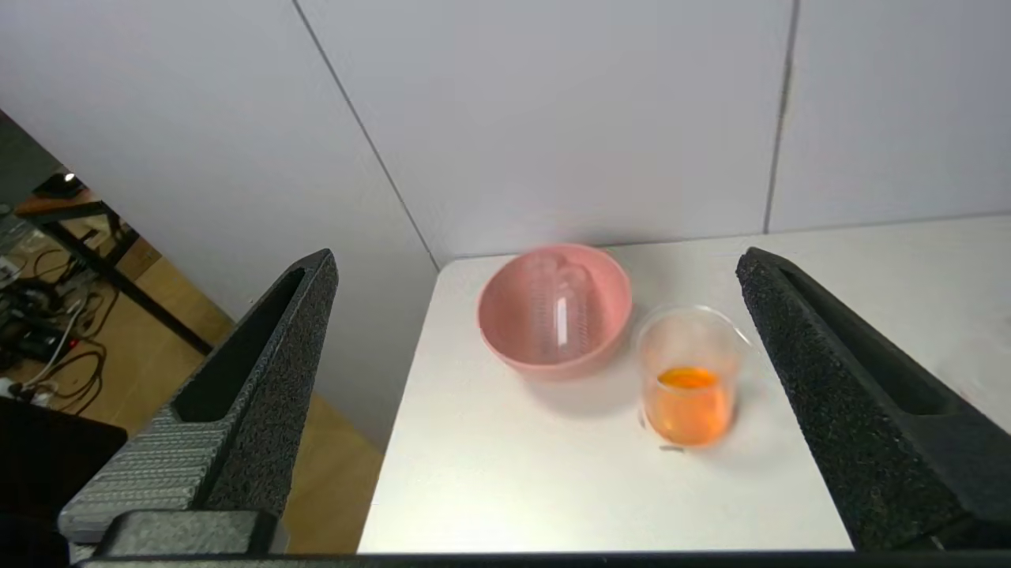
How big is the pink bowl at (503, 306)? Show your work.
Physical span ≈ 14.9 cm
Edge pixels: (478, 311), (631, 311)
Apparent span = 631 - 478 = 153 px
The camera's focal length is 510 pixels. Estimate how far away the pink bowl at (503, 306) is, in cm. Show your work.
Depth = focal length * physical span / apparent span = 510 * 14.9 / 153 = 49.7 cm
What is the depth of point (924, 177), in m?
0.47
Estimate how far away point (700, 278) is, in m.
0.55
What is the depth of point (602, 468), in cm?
45.4
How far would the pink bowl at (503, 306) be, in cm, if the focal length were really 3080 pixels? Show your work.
Depth = focal length * physical span / apparent span = 3080 * 14.9 / 153 = 299.9 cm
